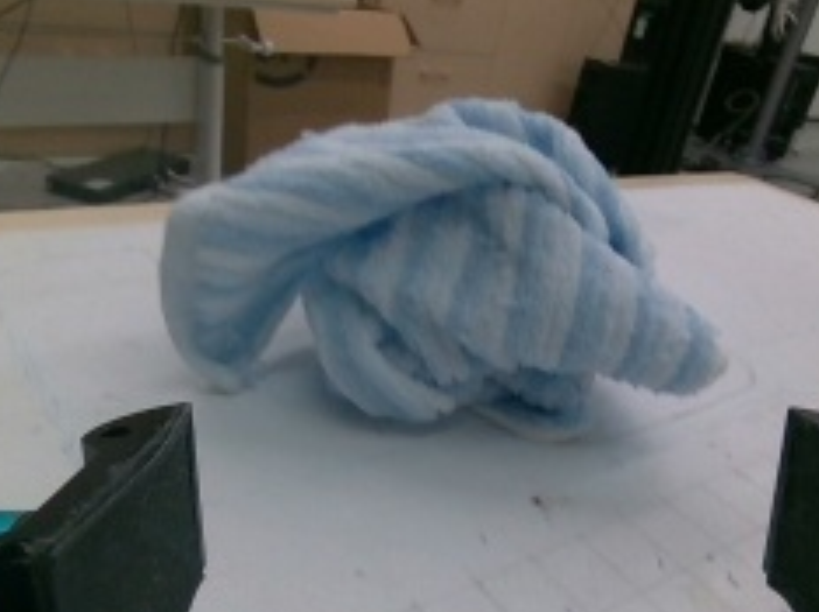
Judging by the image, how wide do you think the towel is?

5.9 in.

